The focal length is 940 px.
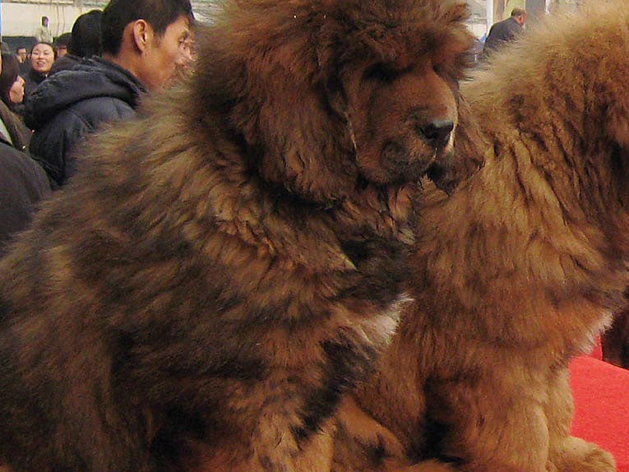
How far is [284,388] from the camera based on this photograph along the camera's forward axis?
72.3 inches

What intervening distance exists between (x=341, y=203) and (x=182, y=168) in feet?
1.08

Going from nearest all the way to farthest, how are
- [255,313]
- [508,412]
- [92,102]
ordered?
[255,313], [508,412], [92,102]

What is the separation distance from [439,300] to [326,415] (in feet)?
1.79

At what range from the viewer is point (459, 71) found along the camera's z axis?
204 cm

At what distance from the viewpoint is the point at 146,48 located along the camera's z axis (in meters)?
4.46

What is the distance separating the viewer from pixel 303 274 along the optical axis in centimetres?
186

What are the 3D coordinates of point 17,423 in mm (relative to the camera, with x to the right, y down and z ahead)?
(-600, 380, 1943)

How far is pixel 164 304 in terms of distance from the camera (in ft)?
6.06

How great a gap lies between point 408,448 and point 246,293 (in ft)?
3.06

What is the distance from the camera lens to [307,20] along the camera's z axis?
72.6 inches

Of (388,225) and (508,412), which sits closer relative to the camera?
(388,225)

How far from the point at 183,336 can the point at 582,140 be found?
123 cm

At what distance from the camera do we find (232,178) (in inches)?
74.3

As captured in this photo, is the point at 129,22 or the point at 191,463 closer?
the point at 191,463

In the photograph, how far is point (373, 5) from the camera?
1.84 metres

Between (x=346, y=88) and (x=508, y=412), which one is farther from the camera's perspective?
(x=508, y=412)

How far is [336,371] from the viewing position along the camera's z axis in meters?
1.91

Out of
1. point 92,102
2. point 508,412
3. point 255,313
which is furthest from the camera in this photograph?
point 92,102

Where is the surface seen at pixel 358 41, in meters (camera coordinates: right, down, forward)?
(0.09, -0.38, 1.83)

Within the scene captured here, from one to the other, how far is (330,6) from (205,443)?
895mm

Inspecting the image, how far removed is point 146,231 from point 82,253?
7.0 inches

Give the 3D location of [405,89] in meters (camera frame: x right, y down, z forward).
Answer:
(0.18, -0.29, 1.87)
